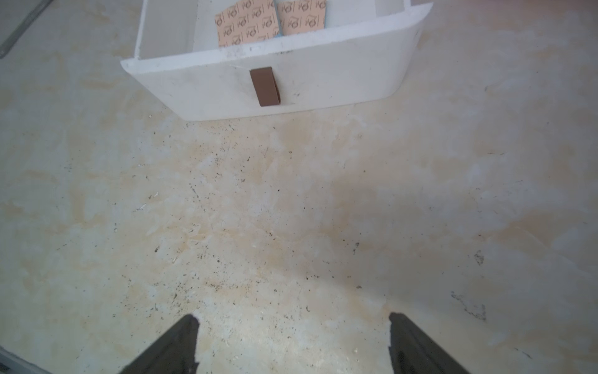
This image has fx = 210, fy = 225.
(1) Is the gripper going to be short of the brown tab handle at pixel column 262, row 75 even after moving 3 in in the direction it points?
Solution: yep
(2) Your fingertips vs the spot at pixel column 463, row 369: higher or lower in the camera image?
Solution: higher
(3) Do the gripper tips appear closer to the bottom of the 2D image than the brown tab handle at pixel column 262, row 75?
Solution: yep
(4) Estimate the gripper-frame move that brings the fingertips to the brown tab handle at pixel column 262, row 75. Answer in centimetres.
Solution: 3 cm left / 9 cm up / 14 cm forward
